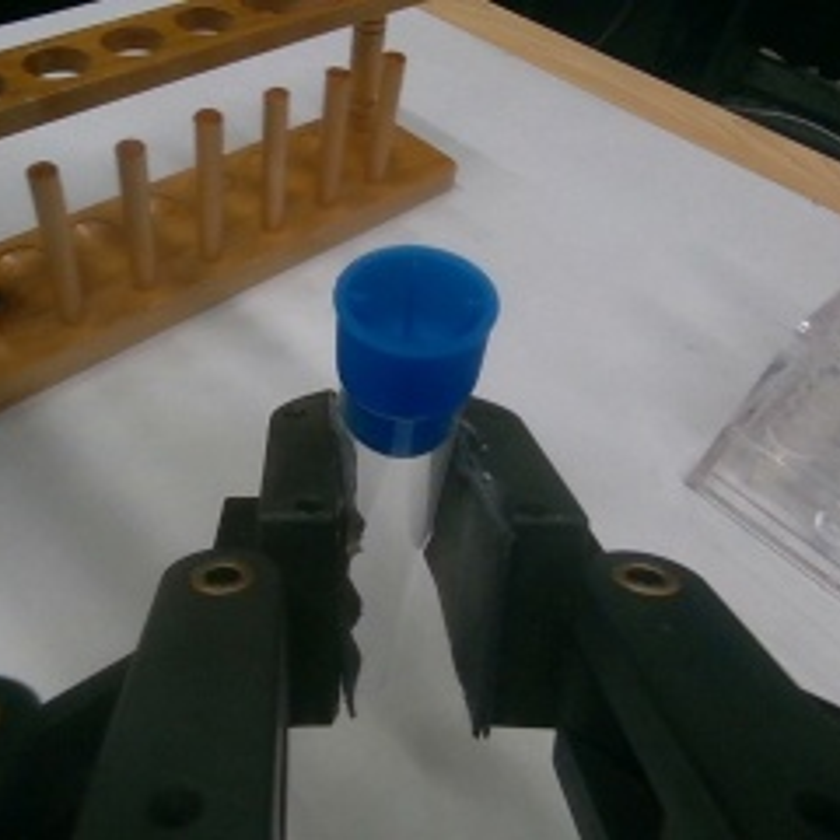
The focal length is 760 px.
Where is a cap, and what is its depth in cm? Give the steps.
Position in the image: (414, 295)
Edges: (373, 447), (431, 249)
Apparent span = √((431 − 373)² + (447 − 249)²) = 206 px
Actual span ≈ 1.9 cm
Depth = focal length × actual span ÷ apparent span = 760 × 1.9 ÷ 206 = 7.0 cm
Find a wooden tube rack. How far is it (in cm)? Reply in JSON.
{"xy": [22, 309], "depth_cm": 27.3}
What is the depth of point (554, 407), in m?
0.279
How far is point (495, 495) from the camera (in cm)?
7.9
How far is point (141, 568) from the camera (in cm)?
22.6
